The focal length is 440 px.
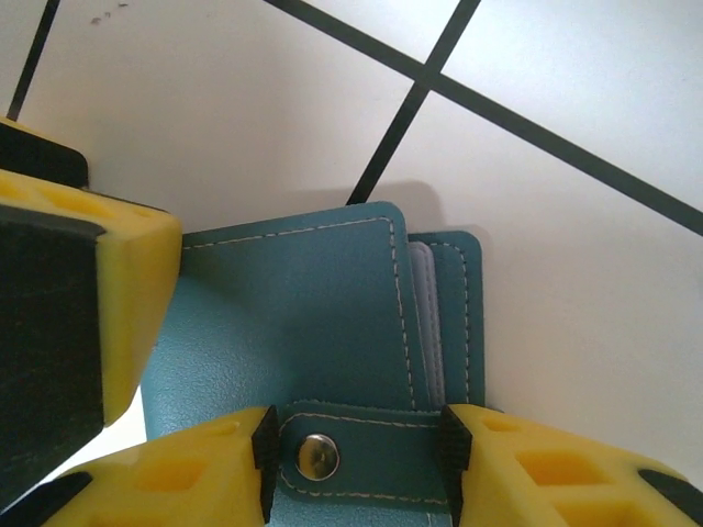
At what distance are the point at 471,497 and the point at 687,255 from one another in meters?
0.065

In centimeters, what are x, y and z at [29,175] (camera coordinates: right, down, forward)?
(-8.0, -2.3, 10.7)

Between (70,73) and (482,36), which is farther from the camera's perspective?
(70,73)

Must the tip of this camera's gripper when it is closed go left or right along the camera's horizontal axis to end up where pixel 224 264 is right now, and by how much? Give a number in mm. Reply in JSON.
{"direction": "left", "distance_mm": 31}

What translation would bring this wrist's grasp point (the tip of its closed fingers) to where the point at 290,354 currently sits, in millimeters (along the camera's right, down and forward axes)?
(-15, -15, 3)

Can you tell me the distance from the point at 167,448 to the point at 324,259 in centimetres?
4.5

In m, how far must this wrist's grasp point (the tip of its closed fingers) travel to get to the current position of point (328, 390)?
0.010

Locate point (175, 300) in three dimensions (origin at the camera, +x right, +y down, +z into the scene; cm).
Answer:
(-4.1, 0.8, 10.1)

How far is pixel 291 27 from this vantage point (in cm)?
10.1

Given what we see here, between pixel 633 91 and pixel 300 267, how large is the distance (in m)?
0.077

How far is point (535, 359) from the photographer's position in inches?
3.78

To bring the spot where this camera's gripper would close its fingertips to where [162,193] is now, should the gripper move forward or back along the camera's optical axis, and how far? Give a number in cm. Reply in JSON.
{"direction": "forward", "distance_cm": 2.1}

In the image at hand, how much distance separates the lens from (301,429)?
9.3cm

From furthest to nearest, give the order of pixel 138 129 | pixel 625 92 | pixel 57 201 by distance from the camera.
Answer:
pixel 138 129, pixel 625 92, pixel 57 201

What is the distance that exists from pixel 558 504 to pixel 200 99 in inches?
4.37

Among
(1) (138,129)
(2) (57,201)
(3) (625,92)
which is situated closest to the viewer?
(2) (57,201)

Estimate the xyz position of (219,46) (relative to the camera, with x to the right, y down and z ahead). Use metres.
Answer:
(-0.032, -0.054, 0.106)

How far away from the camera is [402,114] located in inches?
3.83

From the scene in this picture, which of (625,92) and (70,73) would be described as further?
(70,73)

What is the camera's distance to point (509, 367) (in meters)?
0.098

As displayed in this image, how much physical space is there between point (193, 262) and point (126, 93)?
0.171ft

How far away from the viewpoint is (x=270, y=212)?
0.352 feet

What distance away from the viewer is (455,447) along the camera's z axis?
0.274 ft

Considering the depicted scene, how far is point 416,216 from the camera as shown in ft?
0.325

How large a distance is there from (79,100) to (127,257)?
0.263ft

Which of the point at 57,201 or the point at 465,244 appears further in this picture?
the point at 465,244

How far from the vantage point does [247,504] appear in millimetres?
73
